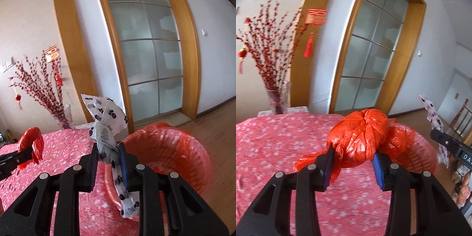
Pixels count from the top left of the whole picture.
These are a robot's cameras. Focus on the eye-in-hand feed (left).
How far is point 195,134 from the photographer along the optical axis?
1144 mm

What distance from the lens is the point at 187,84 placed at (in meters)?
1.265

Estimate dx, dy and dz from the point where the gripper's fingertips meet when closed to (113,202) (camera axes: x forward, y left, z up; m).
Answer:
(0.056, -0.003, -0.140)

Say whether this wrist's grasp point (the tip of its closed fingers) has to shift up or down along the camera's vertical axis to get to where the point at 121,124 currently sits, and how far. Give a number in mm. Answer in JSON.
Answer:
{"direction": "up", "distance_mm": 29}

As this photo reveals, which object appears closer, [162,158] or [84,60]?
[162,158]

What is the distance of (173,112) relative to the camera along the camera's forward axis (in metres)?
1.570

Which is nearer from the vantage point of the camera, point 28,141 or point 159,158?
point 28,141

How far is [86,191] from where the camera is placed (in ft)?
0.203

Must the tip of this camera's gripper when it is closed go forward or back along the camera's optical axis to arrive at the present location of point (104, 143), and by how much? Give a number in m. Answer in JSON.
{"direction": "back", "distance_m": 0.022}

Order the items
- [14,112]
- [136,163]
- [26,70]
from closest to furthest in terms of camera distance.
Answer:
[136,163]
[26,70]
[14,112]

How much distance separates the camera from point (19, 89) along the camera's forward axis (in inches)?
27.41

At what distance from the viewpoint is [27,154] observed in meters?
0.132

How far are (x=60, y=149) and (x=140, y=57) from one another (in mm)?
1181

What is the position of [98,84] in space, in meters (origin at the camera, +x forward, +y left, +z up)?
(0.869, 0.159, 0.273)

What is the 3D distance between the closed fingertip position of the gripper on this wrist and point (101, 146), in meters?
0.026

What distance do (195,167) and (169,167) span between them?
144 mm

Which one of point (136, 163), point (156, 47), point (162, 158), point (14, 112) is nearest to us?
point (136, 163)

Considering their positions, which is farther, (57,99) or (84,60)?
(84,60)

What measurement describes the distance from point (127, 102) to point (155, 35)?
89.9 cm

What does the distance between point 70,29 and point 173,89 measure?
140.7 centimetres

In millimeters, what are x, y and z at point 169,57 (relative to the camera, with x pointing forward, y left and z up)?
(1159, -670, 759)

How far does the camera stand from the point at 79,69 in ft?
2.490

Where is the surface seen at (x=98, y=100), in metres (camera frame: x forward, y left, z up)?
(0.134, 0.024, 0.021)

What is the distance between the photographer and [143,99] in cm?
137.1

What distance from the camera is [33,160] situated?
0.136m

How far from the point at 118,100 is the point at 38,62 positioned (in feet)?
2.550

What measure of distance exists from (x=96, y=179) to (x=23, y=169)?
0.300 meters
